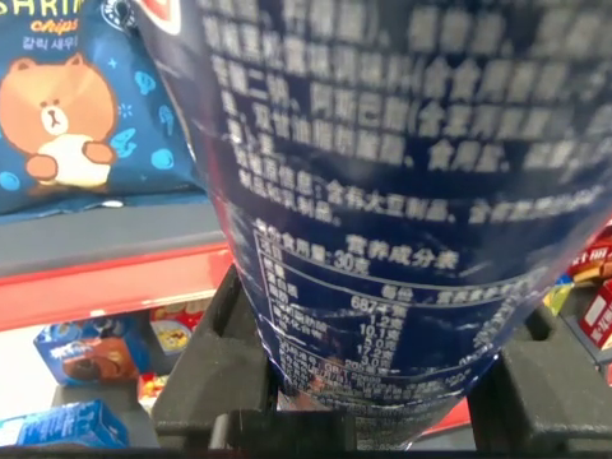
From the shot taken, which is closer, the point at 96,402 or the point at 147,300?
the point at 147,300

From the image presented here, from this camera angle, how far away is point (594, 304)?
676 mm

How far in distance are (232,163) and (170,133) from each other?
0.985ft

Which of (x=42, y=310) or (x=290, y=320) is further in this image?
(x=42, y=310)

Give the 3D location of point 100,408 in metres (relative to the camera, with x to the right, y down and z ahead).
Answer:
(-0.272, 0.237, 0.570)

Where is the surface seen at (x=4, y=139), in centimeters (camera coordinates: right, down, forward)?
(-20.7, -6.2, 30.3)

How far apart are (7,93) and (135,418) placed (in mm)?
500

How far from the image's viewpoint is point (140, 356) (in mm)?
621

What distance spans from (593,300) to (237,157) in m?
0.81

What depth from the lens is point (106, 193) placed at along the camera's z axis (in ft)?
1.09

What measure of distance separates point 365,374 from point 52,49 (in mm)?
327

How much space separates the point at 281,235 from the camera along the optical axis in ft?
0.16

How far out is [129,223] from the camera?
336 mm

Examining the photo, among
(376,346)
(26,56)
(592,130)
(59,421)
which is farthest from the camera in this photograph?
(59,421)

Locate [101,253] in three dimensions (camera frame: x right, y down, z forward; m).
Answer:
(-0.148, 0.017, 0.315)

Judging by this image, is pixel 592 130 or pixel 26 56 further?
pixel 26 56

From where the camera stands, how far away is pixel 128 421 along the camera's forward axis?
627 millimetres

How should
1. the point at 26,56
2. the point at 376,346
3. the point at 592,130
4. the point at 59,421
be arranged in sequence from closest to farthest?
the point at 592,130 < the point at 376,346 < the point at 26,56 < the point at 59,421

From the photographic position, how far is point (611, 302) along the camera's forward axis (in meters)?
0.65

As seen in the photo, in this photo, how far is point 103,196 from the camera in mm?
342

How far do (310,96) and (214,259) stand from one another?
29.6 centimetres

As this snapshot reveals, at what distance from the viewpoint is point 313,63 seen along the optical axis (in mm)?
33
